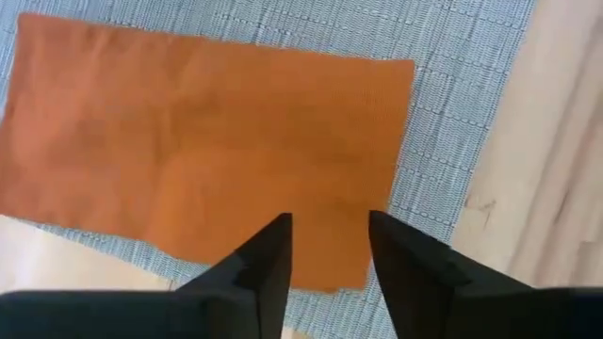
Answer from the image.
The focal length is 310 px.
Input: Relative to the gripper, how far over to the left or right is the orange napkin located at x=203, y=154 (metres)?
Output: left: 0.070 m
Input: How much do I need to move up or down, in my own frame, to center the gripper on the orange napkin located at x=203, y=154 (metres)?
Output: up: 0.004 m
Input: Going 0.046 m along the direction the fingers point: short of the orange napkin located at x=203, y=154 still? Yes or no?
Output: yes
